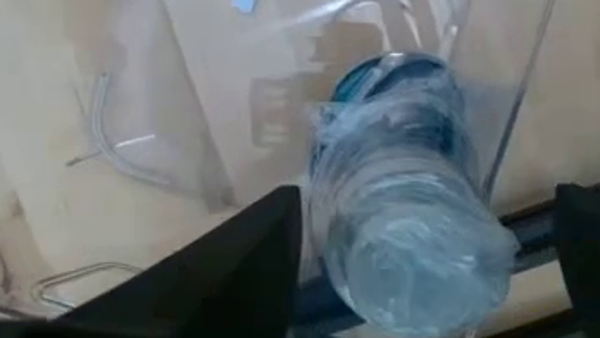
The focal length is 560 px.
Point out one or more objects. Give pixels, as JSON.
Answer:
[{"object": "clear bin", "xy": [171, 26]}, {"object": "blue bottle", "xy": [404, 207]}]

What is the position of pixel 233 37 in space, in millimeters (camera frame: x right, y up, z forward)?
(-29, 59, 249)

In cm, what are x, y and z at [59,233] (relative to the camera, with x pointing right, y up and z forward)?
(-10.7, -2.8, 27.4)

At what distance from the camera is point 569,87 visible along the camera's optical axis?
0.795 feet

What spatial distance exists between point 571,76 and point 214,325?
227 mm

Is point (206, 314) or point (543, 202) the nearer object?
point (206, 314)

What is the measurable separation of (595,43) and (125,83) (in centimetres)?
21.4

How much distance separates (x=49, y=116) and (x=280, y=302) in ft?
0.672

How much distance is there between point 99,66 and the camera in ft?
0.843

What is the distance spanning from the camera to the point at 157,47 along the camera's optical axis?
0.830 feet

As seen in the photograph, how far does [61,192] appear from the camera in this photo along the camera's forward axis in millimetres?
270

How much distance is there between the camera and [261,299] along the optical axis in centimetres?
8.5

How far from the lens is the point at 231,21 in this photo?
0.248m

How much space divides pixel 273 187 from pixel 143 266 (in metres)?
0.070

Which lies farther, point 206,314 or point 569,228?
point 569,228

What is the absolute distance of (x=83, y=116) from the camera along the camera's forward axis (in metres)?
0.262

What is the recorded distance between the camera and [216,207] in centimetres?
26.6

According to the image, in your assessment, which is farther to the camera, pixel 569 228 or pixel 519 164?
pixel 519 164
